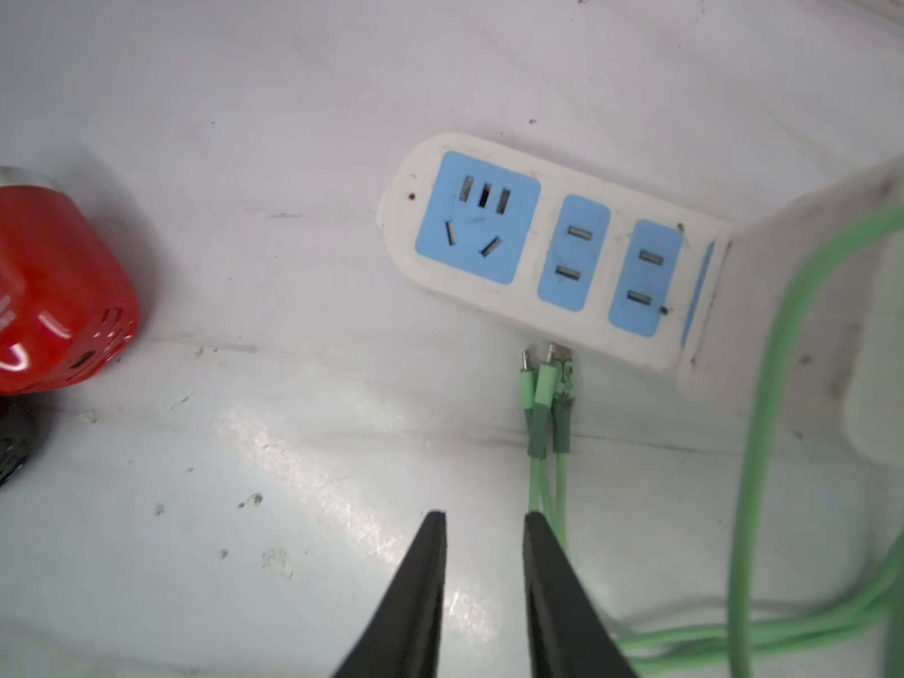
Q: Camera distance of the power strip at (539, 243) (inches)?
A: 4.8 inches.
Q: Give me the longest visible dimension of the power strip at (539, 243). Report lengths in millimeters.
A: 111 millimeters.
